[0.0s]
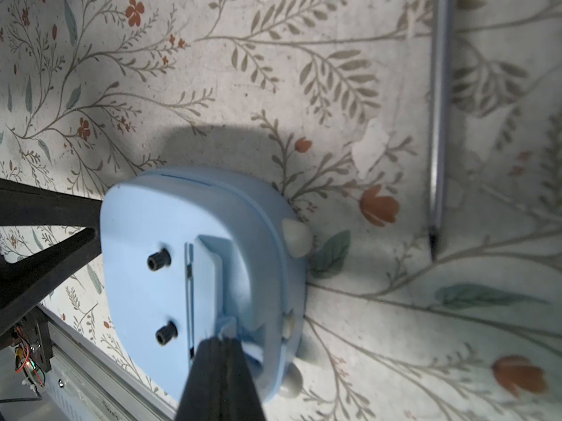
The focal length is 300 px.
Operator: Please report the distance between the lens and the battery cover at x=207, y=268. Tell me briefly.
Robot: Around 10 cm.
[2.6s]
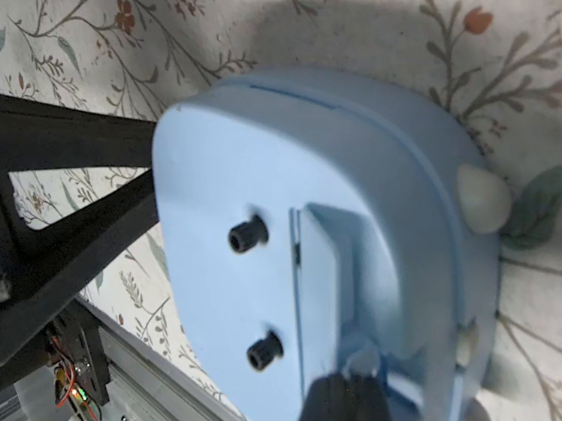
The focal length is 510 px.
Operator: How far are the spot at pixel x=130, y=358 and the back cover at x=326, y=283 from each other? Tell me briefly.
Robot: About 29 cm.
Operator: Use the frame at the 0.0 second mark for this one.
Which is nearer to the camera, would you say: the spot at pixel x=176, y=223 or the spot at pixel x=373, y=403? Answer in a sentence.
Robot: Pretty sure it's the spot at pixel x=176, y=223.
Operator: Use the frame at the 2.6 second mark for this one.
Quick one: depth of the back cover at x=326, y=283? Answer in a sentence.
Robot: It's about 10 cm away.
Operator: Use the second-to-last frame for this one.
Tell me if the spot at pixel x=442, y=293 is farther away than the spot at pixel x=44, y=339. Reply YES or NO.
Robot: NO
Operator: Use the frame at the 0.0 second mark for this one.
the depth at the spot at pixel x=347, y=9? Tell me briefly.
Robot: 10 cm or so.
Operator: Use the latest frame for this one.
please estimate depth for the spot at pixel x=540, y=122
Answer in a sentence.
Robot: It's roughly 10 cm from the lens.
